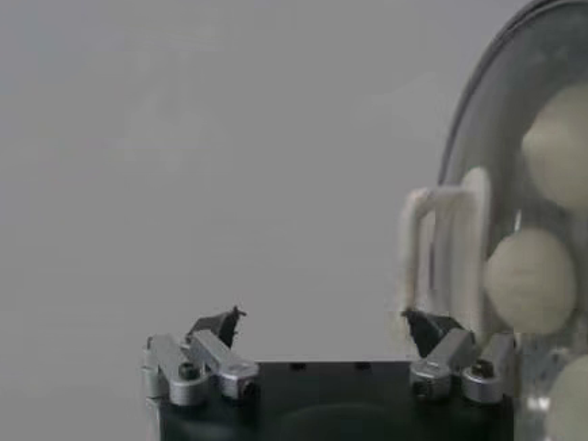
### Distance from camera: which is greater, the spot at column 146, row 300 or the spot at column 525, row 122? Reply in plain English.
The spot at column 146, row 300.

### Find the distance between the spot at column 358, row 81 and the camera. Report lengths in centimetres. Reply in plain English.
The spot at column 358, row 81 sits about 57.7 cm away.

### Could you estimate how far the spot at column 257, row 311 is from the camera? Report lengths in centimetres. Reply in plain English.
Maybe 57.8 cm.

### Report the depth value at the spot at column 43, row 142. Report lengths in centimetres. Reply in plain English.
57.3 cm from the camera.

